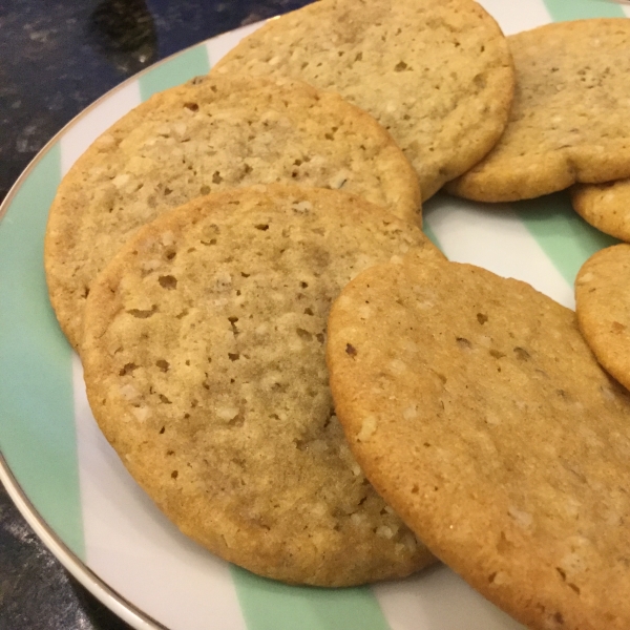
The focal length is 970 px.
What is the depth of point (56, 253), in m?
0.20
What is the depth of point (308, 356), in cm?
17.7
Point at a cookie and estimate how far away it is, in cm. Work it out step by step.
Pixel: (245, 378)
Edges: (207, 198), (292, 580)
Size in the image = √((292 - 207)² + (580 - 198)²) = 391 px
Physical size ≈ 7.0 cm
Distance from the camera = focal length × physical size / size in the image = 970 × 7.0 / 391 = 17.4 cm
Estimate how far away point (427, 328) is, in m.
0.17
